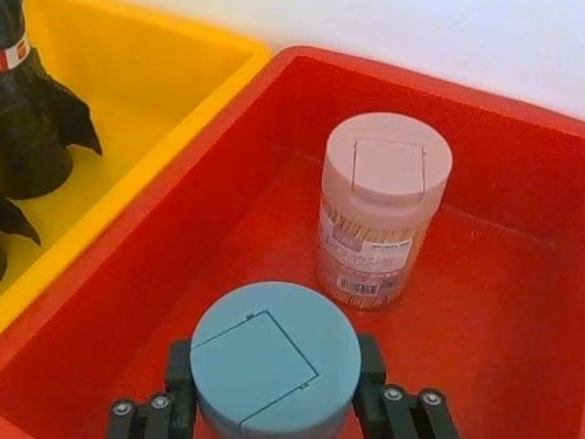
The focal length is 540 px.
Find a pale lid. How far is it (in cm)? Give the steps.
Location: (388, 159)
Edge pixels: (325, 160), (446, 180)
Span in the image = sqrt((446 - 325)^2 + (180 - 160)^2) = 123 px
Real span ≈ 4.6 cm
Depth = focal length * real span / span in the image = 540 * 4.6 / 123 = 20.2 cm
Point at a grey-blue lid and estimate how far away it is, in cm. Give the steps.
Location: (274, 347)
Edge pixels: (190, 356), (359, 365)
Span in the image = sqrt((359 - 190)^2 + (365 - 356)^2) = 169 px
Real span ≈ 4.8 cm
Depth = focal length * real span / span in the image = 540 * 4.8 / 169 = 15.3 cm
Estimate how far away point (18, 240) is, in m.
0.290
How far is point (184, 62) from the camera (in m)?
0.318
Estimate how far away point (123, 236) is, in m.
0.203
